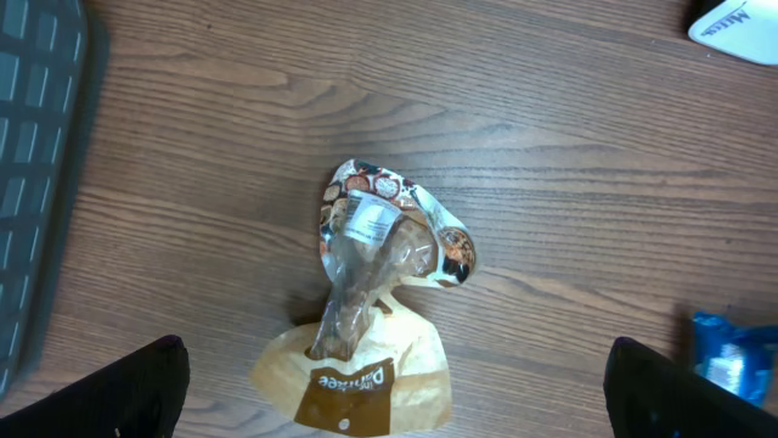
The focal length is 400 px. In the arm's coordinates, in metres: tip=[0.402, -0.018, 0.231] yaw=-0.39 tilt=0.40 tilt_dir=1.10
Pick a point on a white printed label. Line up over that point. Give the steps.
White printed label: at (371, 214)
Where the gripper would land: (381, 252)
Offset right in the image ≈ -0.007 m
Offset up in the image ≈ 0.027 m
Image right, in the arm's axes = (cos(yaw), sin(yaw)) = (cos(-0.39), sin(-0.39)) = (0.925, -0.380)
Image up, in the arm's axes = (-sin(yaw), cos(yaw)) = (0.380, 0.925)
Move = offset right · image right + offset up · image up = -0.007 · (0.925, -0.380) + 0.027 · (0.380, 0.925) = (0.004, 0.028) m
New position = tip + move = (0.402, -0.018) + (0.004, 0.028) = (0.406, 0.010) m
Distance to move = √(0.004² + 0.028²) = 0.028 m
Already lined up (within 0.02 m)? 0.028 ≥ 0.02, so no
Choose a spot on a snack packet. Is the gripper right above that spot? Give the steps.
Snack packet: at (349, 372)
Where the gripper would land: (381, 252)
Offset right in the image ≈ -0.022 m
Offset up in the image ≈ -0.089 m
Image right, in the arm's axes = (cos(yaw), sin(yaw)) = (cos(-0.39), sin(-0.39)) = (0.925, -0.380)
Image up, in the arm's axes = (-sin(yaw), cos(yaw)) = (0.380, 0.925)
Move = offset right · image right + offset up · image up = -0.022 · (0.925, -0.380) + (-0.089) · (0.380, 0.925) = (-0.054, -0.074) m
New position = tip + move = (0.402, -0.018) + (-0.054, -0.074) = (0.348, -0.092) m
Distance to move = √((-0.054)² + (-0.074)²) = 0.092 m
Lined up (within 0.02 m)? 0.092 ≥ 0.02, so no
